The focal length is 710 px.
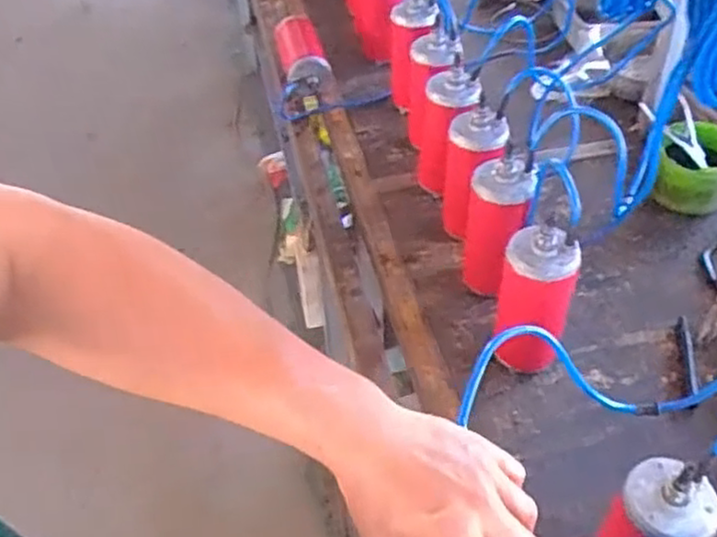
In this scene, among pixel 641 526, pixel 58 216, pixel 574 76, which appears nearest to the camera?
pixel 58 216

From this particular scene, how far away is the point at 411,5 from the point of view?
3.478 ft

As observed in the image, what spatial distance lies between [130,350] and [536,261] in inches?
16.49

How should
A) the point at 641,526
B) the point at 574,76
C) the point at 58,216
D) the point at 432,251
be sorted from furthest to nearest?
the point at 574,76 > the point at 432,251 > the point at 641,526 > the point at 58,216

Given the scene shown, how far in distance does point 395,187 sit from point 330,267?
0.157 meters

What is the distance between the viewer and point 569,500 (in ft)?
2.285

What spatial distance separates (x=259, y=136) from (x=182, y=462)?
1.366 meters

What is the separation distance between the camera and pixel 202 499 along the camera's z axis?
4.795 ft

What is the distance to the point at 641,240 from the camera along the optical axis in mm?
938

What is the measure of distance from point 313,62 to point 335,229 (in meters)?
0.321

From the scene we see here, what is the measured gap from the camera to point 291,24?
1.292m

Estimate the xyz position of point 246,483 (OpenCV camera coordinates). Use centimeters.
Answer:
(-22.7, 43.9, 145.7)

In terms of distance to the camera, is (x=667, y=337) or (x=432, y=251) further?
(x=432, y=251)

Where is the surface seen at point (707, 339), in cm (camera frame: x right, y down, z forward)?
(41.7, 8.5, 81.9)

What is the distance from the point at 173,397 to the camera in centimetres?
43.6

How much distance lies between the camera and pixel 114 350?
42.0 cm

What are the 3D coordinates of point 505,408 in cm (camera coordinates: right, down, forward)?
(16.4, 15.7, 77.9)

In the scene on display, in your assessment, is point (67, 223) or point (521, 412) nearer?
point (67, 223)

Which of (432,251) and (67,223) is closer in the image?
(67,223)

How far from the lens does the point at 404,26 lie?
1.081 meters

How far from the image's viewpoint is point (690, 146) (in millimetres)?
965

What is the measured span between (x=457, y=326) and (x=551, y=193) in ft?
0.927

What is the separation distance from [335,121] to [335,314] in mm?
331
